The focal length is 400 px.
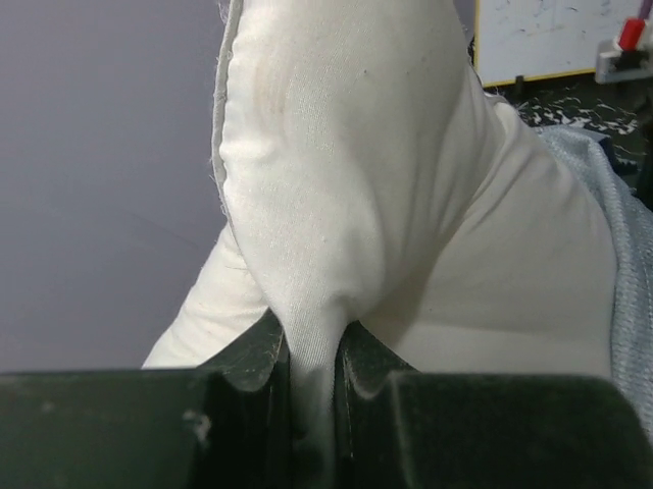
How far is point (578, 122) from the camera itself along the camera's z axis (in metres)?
0.634

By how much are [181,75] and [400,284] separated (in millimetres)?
591

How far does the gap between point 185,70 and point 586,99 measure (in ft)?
2.090

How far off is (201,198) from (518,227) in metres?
0.576

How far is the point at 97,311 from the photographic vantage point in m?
0.619

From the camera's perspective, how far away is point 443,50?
0.127 metres

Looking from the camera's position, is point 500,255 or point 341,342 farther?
point 500,255

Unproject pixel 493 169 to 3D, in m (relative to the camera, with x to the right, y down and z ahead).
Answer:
(0.068, -0.030, 0.156)

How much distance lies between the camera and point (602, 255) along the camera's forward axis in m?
0.185

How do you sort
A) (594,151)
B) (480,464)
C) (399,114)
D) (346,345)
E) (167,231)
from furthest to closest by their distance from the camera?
(167,231) > (594,151) > (399,114) > (346,345) > (480,464)

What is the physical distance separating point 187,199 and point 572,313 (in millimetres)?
587

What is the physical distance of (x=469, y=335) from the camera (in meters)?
0.152

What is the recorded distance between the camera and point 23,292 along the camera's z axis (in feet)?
1.850

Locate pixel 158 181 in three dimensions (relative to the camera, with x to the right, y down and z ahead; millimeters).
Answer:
(-250, -102, 621)

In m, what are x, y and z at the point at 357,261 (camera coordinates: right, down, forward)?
(0.011, 0.004, 0.110)

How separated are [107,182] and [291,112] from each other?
56.8cm

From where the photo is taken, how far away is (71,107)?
545mm

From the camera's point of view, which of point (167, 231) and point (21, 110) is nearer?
point (21, 110)

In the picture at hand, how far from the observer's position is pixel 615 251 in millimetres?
193

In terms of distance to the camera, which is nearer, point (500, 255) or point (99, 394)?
point (99, 394)

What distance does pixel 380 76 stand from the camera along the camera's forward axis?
4.50 inches

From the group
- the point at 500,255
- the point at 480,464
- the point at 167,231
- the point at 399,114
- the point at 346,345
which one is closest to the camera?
the point at 480,464

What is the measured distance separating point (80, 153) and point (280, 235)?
57.4 cm
